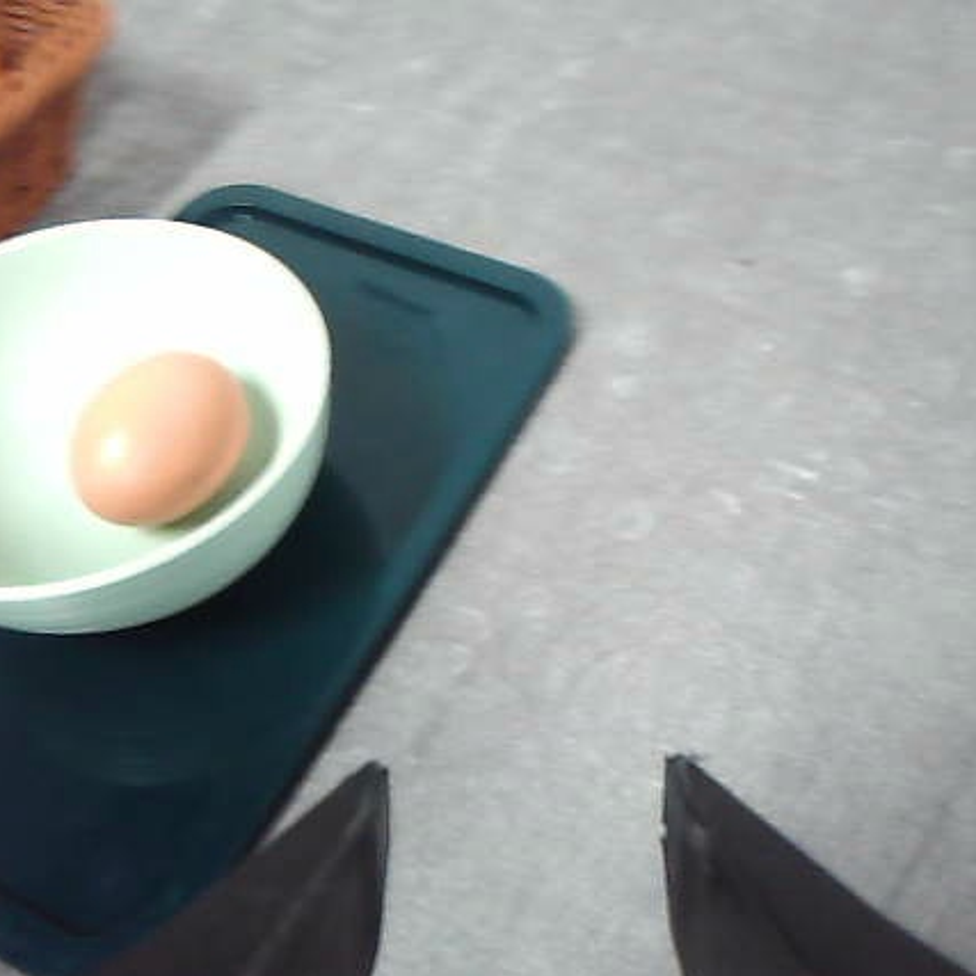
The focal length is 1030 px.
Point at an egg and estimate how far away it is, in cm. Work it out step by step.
Pixel: (161, 440)
Edges: (90, 509), (228, 371)
Size in the image = sqrt((228 - 90)**2 + (509 - 371)**2) = 195 px
True size ~ 5.3 cm
Distance from the camera = focal length * true size / size in the image = 1030 * 5.3 / 195 = 28.0 cm
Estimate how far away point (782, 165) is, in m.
0.417
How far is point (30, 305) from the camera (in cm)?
30.9
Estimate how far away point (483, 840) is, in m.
0.269
